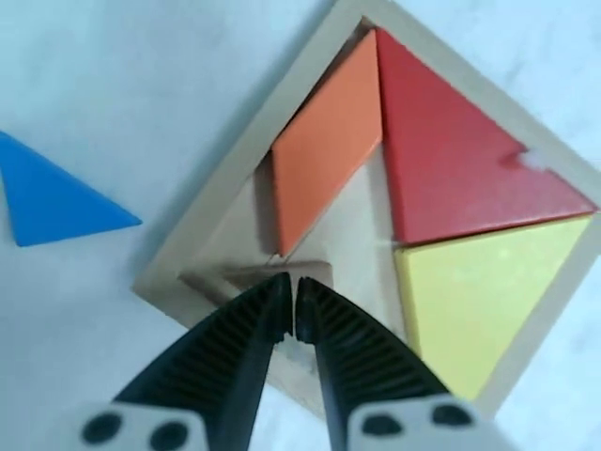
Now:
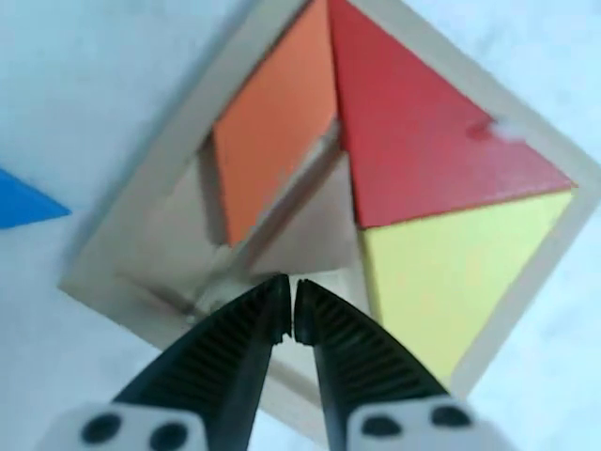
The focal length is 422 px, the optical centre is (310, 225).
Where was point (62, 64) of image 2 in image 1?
[141, 90]
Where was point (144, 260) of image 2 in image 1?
[203, 267]
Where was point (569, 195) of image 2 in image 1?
[588, 221]
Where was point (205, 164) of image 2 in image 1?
[261, 182]
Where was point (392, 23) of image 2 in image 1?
[434, 62]
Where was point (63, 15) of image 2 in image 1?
[143, 47]
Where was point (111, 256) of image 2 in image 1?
[176, 262]
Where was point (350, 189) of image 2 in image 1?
[391, 208]
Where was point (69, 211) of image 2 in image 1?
[140, 221]
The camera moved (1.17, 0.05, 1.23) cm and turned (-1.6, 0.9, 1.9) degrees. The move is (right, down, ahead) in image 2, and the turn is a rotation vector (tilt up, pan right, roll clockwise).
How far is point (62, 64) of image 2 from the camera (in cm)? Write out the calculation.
In image 1: (141, 90)
Lens distortion: small
Without the rotation = (141, 90) rotated by (1.6, -0.9, -1.9) degrees = (127, 82)
Parallax in x = 127 − 62 = 65 px
Pixels from centre = 127 − 310 = -183 px
Depth = (focal length × move right − pixels from centre × move ahead) / parallax = (422 × 1.17 − (-183) × 1.23) / 65 = (493.74 − (-225.09)) / 65 = 718.83 / 65 = 11.1 cm
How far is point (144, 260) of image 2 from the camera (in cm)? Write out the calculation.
In image 1: (203, 267)
Lens distortion: small
Without the rotation = (203, 267) rotated by (1.6, -0.9, -1.9) degrees = (197, 259)
Parallax in x = 197 − 144 = 53 px
Pixels from centre = 197 − 310 = -113 px
Depth = (focal length × move right − pixels from centre × move ahead) / parallax = (422 × 1.17 − (-113) × 1.23) / 53 = (493.74 − (-138.99)) / 53 = 632.73 / 53 = 11.9 cm
